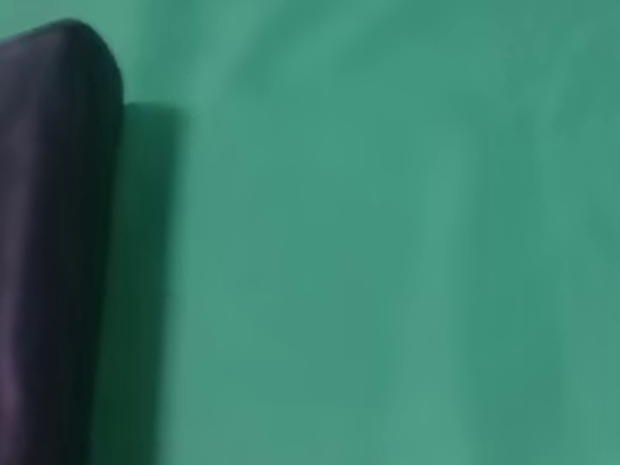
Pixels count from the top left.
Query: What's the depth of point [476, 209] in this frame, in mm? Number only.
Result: 430
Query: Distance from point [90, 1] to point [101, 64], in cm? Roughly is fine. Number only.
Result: 7
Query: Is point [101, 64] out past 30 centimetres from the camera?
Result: Yes.
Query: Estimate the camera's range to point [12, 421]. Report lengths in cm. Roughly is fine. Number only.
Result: 36
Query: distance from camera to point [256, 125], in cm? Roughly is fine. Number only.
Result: 46
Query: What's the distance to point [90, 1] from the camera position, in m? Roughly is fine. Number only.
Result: 0.50
